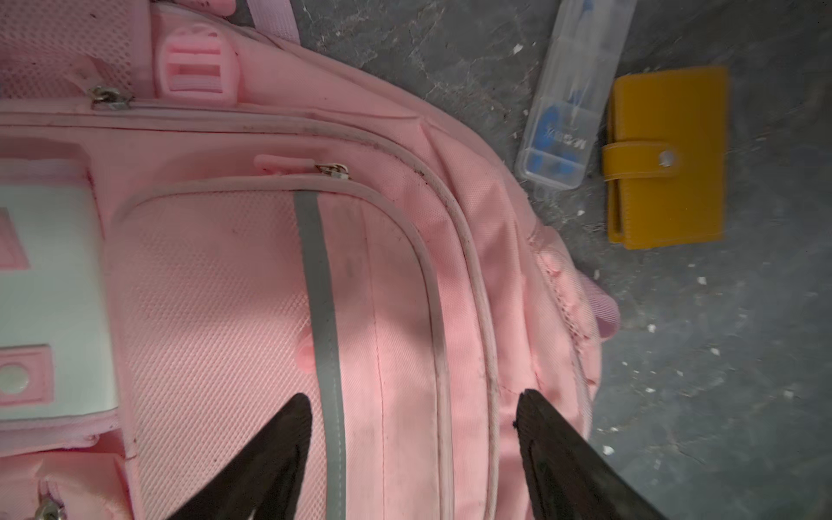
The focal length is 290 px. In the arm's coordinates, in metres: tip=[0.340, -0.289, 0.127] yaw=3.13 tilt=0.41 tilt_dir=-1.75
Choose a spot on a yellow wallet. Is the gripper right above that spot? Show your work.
Yellow wallet: pixel (663, 156)
Where the gripper would land: (405, 355)
Gap right in the picture ≈ 0.171 m
Gap up in the picture ≈ 0.100 m
Picture right, in the arm's axes = (cos(yaw), sin(yaw)) = (cos(3.13), sin(3.13)) = (-1.000, 0.012)
Picture up, in the arm's axes = (-sin(yaw), cos(yaw)) = (-0.012, -1.000)
Move = gap right × picture right + gap up × picture up = 0.171 × (-1.000, 0.012) + 0.100 × (-0.012, -1.000) = (-0.172, -0.098) m
New position = tip + move = (0.340, -0.289) + (-0.172, -0.098) = (0.168, -0.387) m
Distance to move = √((-0.172)² + (-0.098)²) = 0.198 m
Lined up (within 0.02 m)? 0.198 ≥ 0.02, so no
